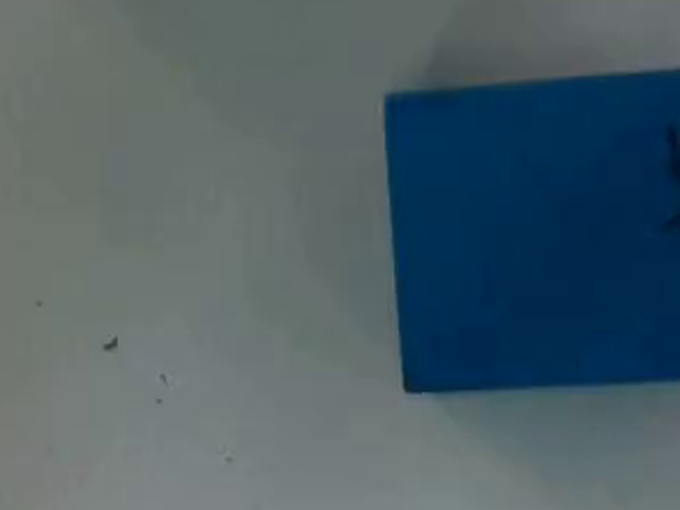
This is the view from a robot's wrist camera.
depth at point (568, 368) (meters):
0.224
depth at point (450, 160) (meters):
0.230
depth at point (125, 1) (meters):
0.289
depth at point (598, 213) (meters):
0.227
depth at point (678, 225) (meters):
0.226
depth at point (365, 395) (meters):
0.276
